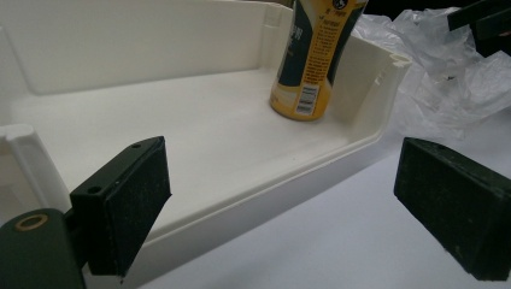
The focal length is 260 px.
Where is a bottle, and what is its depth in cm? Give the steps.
Location: (313, 54)
Endpoints: (287, 43), (337, 63)
Apparent size = √((337 − 287)² + (63 − 43)²) = 54 px
Real size ≈ 5.0 cm
Depth = focal length × real size ÷ apparent size = 260 × 5.0 ÷ 54 = 24.1 cm
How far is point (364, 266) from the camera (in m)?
0.157
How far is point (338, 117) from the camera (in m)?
0.281
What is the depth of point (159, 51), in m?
0.274
